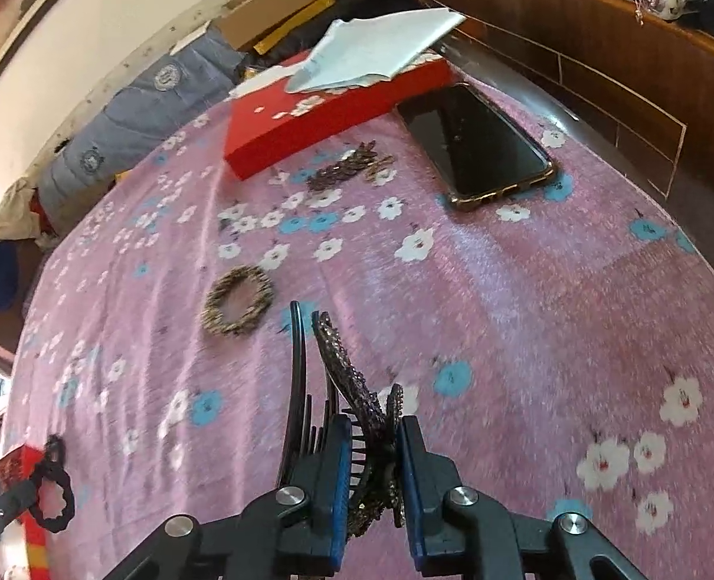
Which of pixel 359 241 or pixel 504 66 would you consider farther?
pixel 504 66

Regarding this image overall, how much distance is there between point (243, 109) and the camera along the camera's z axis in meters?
0.393

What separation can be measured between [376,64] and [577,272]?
27.4 cm

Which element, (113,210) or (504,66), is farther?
(113,210)

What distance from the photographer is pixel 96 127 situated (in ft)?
4.203

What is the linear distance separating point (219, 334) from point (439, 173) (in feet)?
0.638

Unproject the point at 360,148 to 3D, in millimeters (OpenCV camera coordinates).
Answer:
(2, -121, 295)

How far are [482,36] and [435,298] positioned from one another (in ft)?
1.925

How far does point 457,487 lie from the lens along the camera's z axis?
79 millimetres

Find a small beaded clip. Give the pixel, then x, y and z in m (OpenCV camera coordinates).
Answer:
[346,166], at (-0.009, -0.102, 0.289)

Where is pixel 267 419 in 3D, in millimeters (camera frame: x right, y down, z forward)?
(-53, 74, 197)

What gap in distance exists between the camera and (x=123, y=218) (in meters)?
0.476

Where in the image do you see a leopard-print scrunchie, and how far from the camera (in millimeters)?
(238, 301), 256 millimeters

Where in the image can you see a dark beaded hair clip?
(344, 361)

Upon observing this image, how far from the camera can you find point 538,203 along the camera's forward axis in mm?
206

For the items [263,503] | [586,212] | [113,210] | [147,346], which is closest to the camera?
[263,503]

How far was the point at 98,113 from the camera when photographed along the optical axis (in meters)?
1.282

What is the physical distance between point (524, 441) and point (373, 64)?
0.346 metres

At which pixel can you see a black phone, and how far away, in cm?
(473, 145), 24.6 cm

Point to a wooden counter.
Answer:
[642, 52]

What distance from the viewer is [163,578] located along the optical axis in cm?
4.4

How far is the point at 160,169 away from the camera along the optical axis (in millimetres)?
507

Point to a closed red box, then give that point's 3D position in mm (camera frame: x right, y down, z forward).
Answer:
(328, 113), at (-28, -169, 317)
